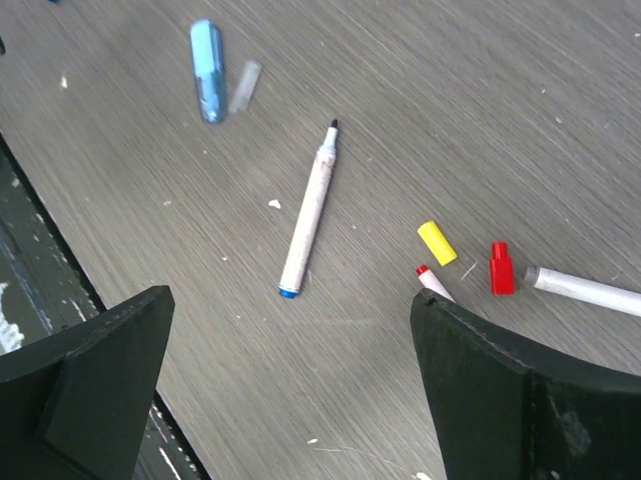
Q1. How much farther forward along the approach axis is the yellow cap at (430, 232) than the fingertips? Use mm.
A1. 113 millimeters.

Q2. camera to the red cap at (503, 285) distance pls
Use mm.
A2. 271 millimeters.

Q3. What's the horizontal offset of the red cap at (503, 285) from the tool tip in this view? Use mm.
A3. 133 millimeters right.

